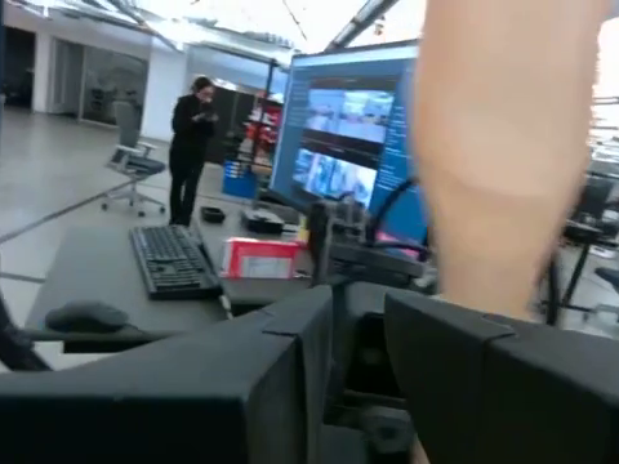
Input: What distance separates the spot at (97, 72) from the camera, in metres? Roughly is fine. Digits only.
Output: 5.38
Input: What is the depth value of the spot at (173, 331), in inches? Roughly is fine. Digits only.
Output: 31
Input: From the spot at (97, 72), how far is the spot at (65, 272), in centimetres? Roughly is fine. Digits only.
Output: 536
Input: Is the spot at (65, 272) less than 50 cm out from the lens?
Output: Nope
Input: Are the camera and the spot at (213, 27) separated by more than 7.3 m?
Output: Nope
